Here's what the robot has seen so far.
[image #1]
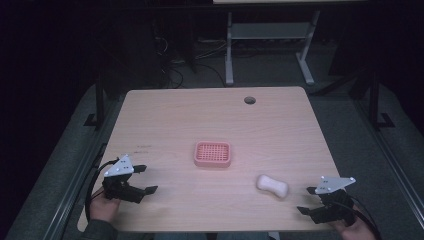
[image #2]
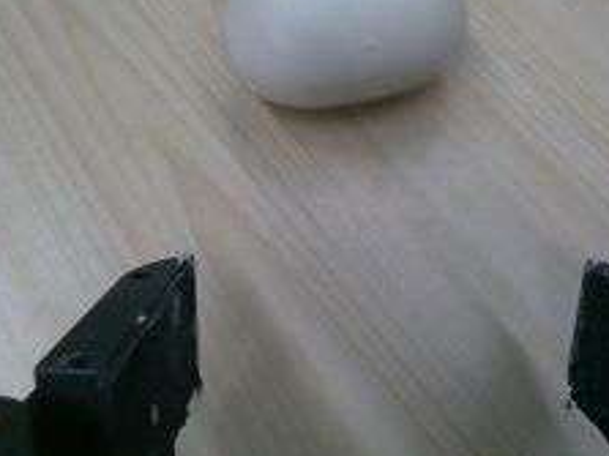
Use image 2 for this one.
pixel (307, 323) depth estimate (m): 0.124
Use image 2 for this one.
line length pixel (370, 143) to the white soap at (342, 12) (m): 0.032
